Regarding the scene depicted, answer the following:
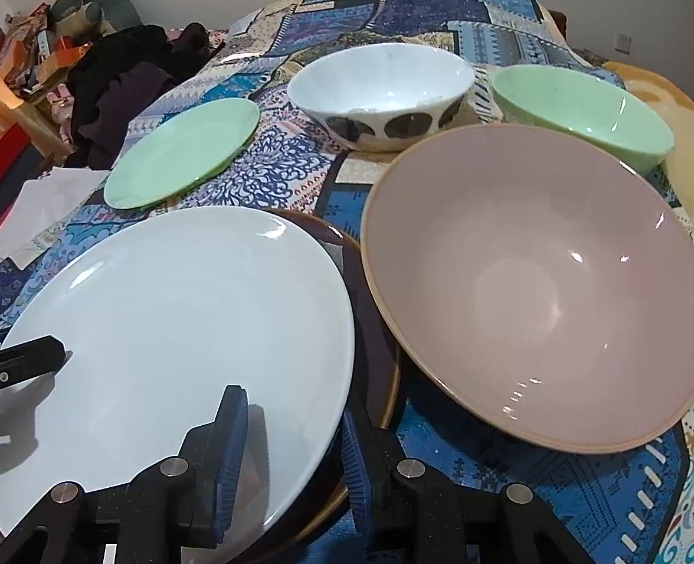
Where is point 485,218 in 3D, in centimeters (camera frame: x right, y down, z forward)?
(7.0, -3.2, 17.3)

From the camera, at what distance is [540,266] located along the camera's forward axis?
0.545 feet

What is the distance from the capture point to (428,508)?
0.201 feet

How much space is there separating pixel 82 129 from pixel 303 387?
79.8 centimetres

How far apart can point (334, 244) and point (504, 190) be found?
9.3 cm

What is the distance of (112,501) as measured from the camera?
5.6 cm

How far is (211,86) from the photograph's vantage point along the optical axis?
21.34 inches

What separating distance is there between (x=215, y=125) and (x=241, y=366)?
326 millimetres

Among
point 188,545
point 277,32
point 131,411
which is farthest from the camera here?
point 277,32

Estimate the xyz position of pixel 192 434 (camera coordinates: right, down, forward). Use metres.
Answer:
(-0.039, 0.039, 0.082)

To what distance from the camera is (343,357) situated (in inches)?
4.53

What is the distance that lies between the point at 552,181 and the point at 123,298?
0.740ft

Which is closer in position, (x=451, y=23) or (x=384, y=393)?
(x=384, y=393)

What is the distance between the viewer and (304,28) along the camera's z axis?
0.591 metres

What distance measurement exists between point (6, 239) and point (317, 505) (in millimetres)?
919

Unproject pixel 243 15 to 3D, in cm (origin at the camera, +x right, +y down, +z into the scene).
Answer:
(-39.3, -120.0, 125.5)

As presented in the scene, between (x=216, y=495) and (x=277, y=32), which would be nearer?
(x=216, y=495)

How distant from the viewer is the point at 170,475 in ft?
0.209

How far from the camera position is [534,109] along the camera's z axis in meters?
0.246

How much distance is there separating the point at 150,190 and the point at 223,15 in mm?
1498

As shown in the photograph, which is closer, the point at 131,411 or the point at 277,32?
the point at 131,411

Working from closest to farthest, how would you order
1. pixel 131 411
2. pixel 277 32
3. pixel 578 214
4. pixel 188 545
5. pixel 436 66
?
pixel 188 545
pixel 131 411
pixel 578 214
pixel 436 66
pixel 277 32

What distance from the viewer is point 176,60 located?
2.154 ft
